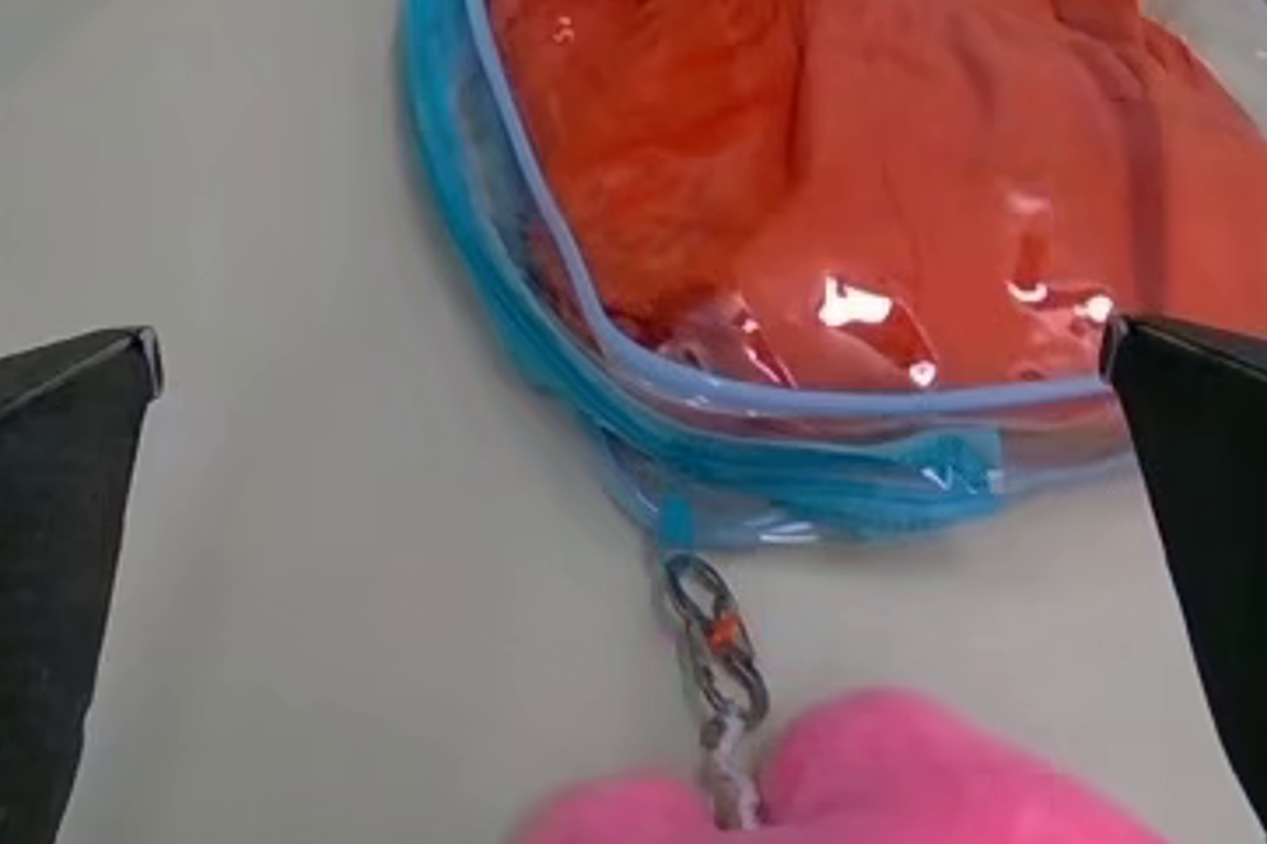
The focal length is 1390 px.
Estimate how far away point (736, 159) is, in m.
0.288
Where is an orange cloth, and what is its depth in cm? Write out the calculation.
Location: (869, 131)
Edges: (547, 178), (1211, 79)
Size in pixels = √((1211 − 547)² + (178 − 79)²) = 671 px
True size ≈ 15.1 cm
Distance = focal length × true size / size in pixels = 1390 × 15.1 / 671 = 31.3 cm
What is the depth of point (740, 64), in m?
0.303
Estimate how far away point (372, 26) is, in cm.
36.3
